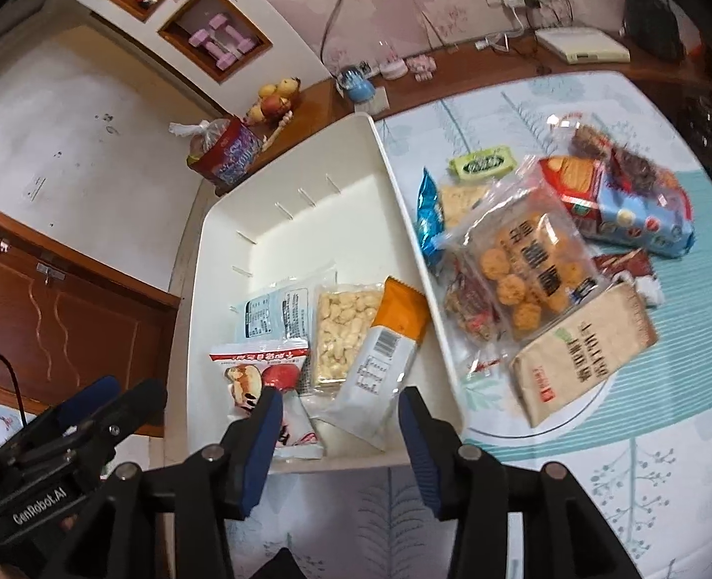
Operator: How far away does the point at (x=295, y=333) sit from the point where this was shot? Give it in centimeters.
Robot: 27.9 cm
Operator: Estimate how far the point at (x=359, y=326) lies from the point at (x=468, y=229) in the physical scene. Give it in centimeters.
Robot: 11.3 cm
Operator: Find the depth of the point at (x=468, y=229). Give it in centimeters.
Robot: 19.8 cm
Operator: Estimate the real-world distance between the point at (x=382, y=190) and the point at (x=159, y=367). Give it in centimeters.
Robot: 179.8 cm
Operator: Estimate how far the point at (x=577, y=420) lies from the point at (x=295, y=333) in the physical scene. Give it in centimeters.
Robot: 25.5 cm
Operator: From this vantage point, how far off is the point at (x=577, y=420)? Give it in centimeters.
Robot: 16.5 cm
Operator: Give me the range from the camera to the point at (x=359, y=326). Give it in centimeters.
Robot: 24.4 cm
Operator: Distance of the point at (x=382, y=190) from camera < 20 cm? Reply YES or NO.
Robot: NO
